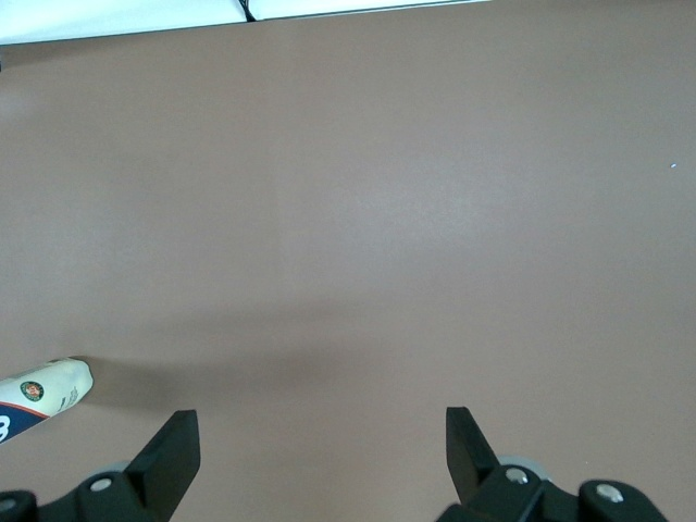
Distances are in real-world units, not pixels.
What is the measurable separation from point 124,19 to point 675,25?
799mm

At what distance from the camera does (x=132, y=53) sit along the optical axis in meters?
0.632

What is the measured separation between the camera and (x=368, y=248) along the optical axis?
0.631 meters

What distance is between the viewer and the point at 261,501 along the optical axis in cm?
64.6

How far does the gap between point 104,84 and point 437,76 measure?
0.503 meters

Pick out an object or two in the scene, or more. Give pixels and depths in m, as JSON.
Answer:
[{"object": "can", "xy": [44, 394], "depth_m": 0.525}]

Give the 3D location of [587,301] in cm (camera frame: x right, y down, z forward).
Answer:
(35.5, 5.8, 62.5)

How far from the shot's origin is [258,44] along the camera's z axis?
62.6cm

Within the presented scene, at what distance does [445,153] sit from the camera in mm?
624

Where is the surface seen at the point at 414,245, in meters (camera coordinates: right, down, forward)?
(0.096, -0.026, 0.629)

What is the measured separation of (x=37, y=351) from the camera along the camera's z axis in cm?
64.9

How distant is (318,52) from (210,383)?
0.526m

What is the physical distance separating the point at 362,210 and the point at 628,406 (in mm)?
497

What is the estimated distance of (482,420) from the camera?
634 mm

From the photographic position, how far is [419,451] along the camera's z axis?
638 millimetres
